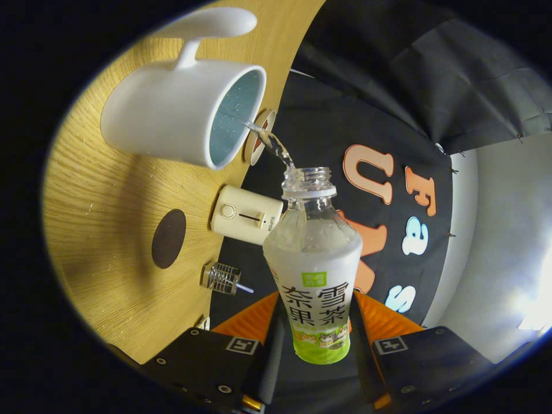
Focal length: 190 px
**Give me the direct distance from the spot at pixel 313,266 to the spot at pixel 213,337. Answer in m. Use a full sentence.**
distance from the spot at pixel 313,266 to the spot at pixel 213,337 is roughly 0.068 m

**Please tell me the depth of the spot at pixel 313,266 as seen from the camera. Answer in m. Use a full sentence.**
The spot at pixel 313,266 lies at roughly 0.083 m from the camera.

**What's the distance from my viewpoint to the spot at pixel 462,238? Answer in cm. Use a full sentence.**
Seen from the camera, the spot at pixel 462,238 lies at a depth of 144.9 cm.

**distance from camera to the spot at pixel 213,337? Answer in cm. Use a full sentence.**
The spot at pixel 213,337 lies at roughly 7.0 cm from the camera.

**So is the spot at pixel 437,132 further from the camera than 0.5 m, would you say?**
Yes.

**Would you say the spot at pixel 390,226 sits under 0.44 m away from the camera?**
No.

